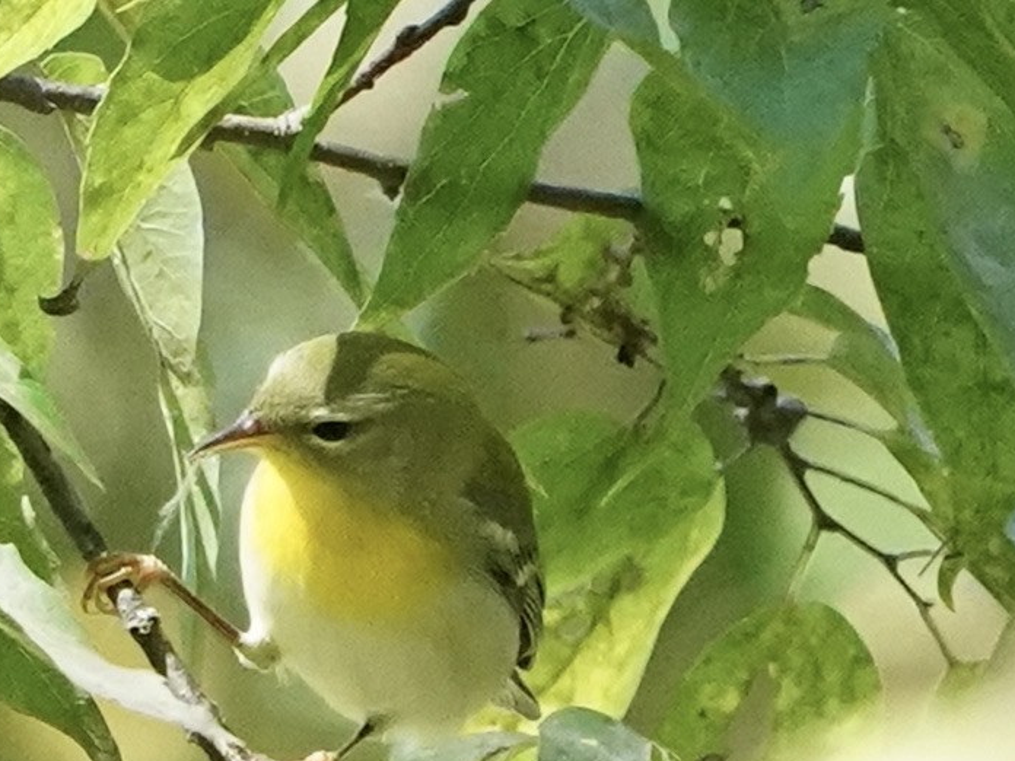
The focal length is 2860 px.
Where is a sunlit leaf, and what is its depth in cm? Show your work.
Pixel: (175, 338)
Edges: (164, 178), (206, 575)
Apparent span = sqrt((206 - 164)^2 + (575 - 178)^2) = 399 px
True span: about 5.0 cm
Depth = focal length * true span / apparent span = 2860 * 5.0 / 399 = 35.8 cm
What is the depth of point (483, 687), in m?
0.474
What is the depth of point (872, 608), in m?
0.492
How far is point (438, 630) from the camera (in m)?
0.468
